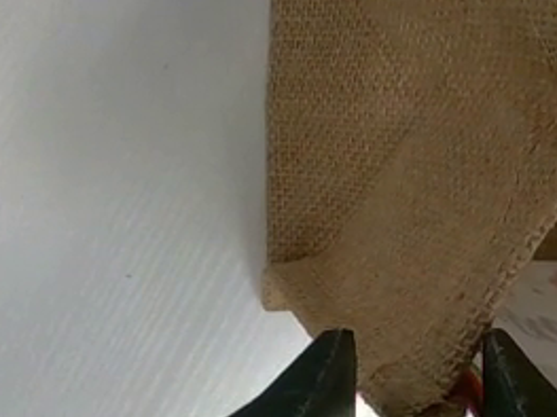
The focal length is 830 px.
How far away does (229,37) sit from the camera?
27.5 centimetres

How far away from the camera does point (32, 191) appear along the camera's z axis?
0.889 ft

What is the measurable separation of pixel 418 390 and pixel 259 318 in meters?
0.142

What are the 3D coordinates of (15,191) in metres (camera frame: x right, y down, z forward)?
(-0.080, -0.005, 0.270)

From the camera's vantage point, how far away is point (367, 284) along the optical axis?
0.205 metres

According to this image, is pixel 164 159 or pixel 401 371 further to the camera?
pixel 164 159

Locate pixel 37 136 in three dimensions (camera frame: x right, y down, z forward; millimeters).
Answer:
(-73, -22, 270)

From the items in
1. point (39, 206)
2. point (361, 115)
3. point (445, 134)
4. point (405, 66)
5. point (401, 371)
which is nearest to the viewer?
point (401, 371)

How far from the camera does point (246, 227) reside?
0.282 metres

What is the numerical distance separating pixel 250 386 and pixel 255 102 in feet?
0.316

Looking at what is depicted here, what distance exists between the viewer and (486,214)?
0.165 m

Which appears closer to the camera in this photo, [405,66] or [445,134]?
[445,134]

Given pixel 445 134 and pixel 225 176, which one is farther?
pixel 225 176

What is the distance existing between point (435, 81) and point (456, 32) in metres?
0.022

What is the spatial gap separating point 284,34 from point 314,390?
0.177 metres

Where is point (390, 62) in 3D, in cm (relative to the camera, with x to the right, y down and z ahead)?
(3.2, -4.1, 23.1)

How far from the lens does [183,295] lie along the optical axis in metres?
0.281

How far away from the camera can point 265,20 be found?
276mm

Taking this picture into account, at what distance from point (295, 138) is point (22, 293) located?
3.88 inches

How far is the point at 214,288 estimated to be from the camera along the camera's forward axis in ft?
0.926

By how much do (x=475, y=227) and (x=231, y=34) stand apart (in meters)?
0.136

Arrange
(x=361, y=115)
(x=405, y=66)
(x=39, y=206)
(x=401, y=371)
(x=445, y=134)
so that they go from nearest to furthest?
(x=401, y=371), (x=445, y=134), (x=405, y=66), (x=361, y=115), (x=39, y=206)

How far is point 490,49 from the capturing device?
0.175 meters
